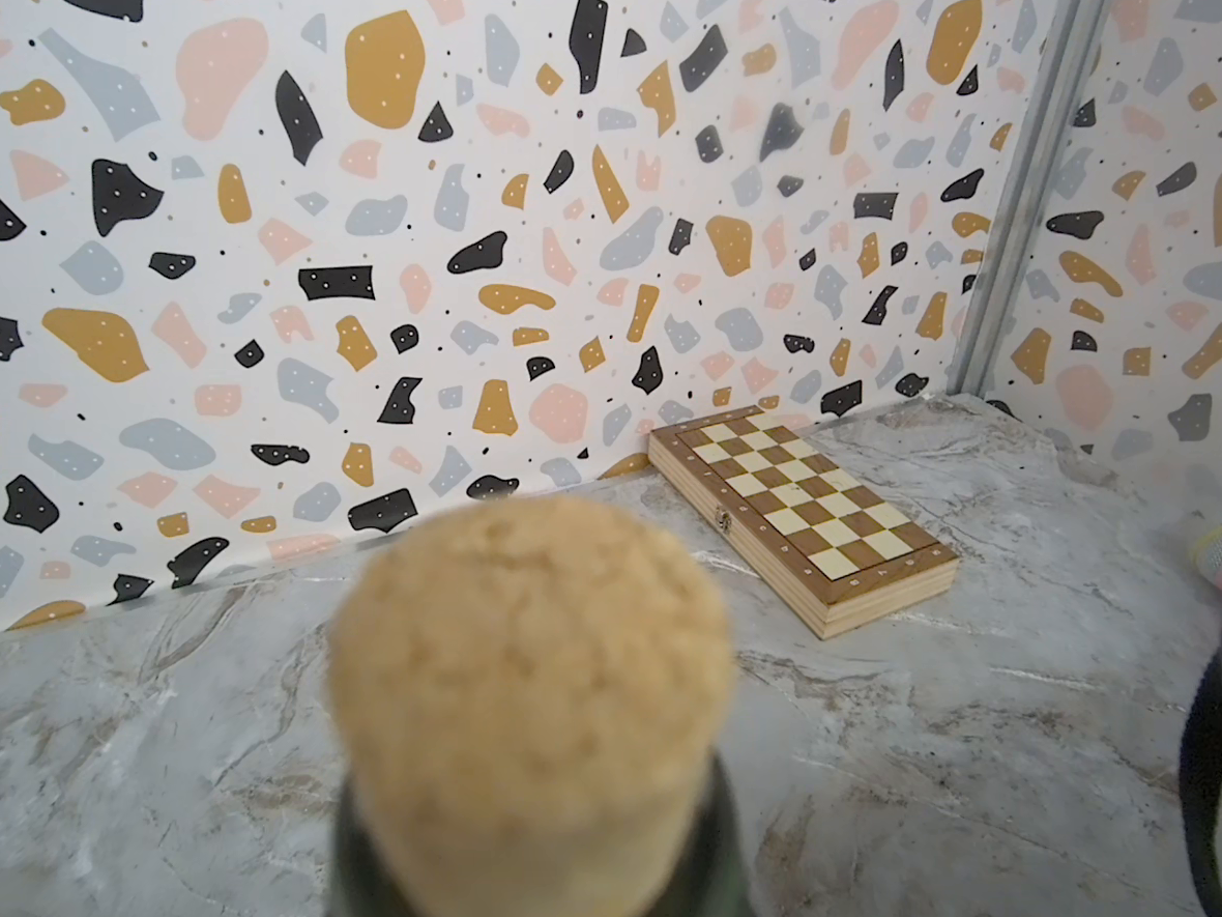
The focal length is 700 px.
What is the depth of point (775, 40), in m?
0.551
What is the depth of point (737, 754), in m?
0.413
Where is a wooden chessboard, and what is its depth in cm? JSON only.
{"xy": [843, 555], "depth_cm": 51.1}
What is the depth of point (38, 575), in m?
0.515
